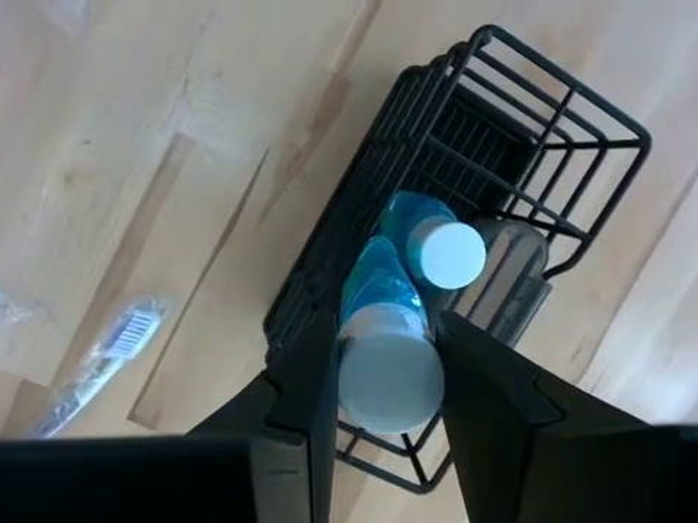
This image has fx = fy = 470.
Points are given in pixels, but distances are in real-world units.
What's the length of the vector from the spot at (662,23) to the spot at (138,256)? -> 30.5cm
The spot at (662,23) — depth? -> 25.0cm
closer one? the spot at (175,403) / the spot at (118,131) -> the spot at (118,131)
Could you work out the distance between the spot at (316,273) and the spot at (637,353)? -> 21.4cm
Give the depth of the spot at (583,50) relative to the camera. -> 24.8cm
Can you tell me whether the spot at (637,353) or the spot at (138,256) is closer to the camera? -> the spot at (138,256)
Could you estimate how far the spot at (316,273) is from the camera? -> 22.8cm
